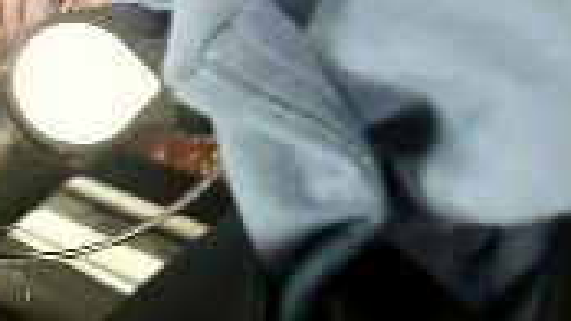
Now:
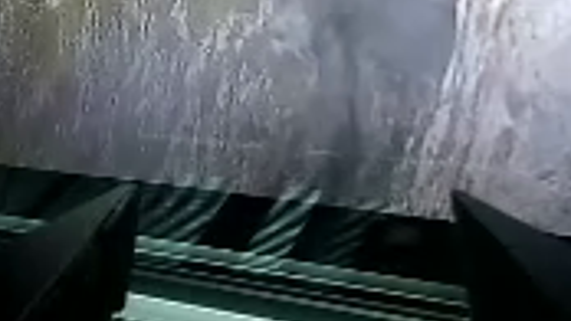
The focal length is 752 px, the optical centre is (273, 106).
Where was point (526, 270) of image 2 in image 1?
on the gripper
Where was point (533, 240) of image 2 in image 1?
on the gripper
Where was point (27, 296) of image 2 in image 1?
on the gripper
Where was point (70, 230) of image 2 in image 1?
on the gripper
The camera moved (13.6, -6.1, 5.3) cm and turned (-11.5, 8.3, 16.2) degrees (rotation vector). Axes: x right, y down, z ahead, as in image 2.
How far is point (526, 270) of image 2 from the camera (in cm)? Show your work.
In image 1: it moves with the camera, so can't triangulate
Estimated depth ≈ 12.7 cm
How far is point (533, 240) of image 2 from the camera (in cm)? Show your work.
In image 1: it moves with the camera, so can't triangulate
Estimated depth ≈ 13.6 cm
